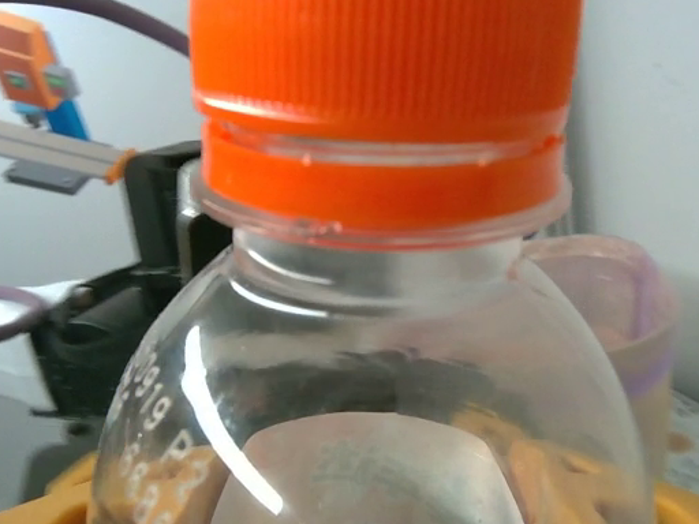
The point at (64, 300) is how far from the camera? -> Somewhere near 0.276 m.
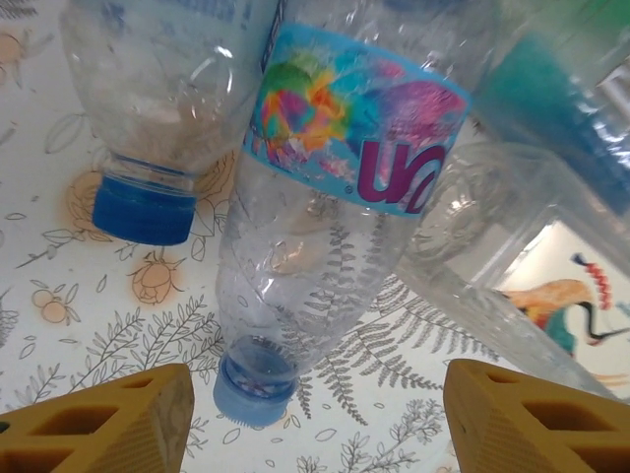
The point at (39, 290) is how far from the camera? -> Somewhere near 0.165 m.
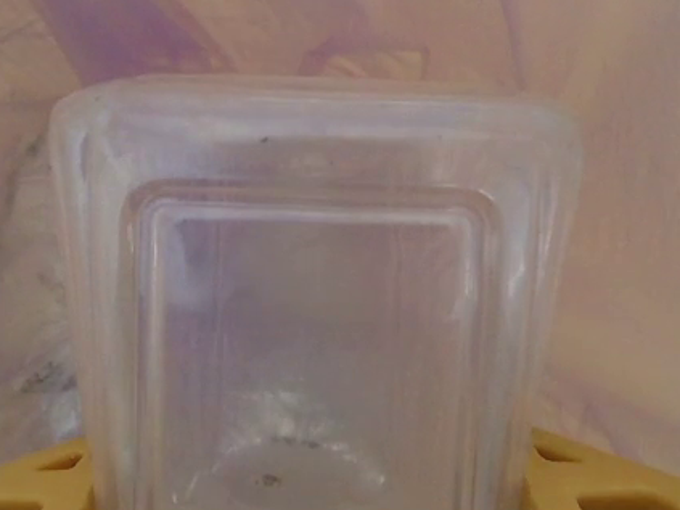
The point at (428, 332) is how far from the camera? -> Somewhere near 0.077 m.
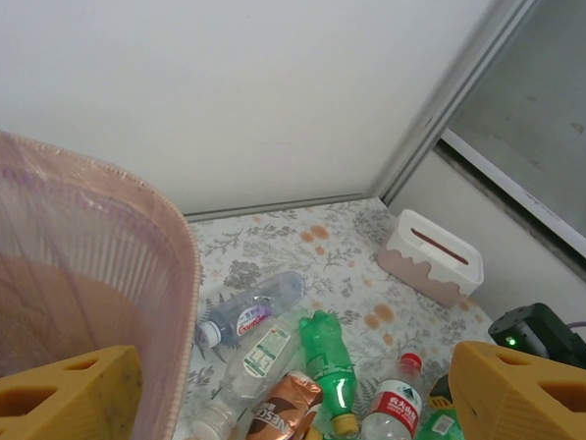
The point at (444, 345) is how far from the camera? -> Somewhere near 0.694 m.
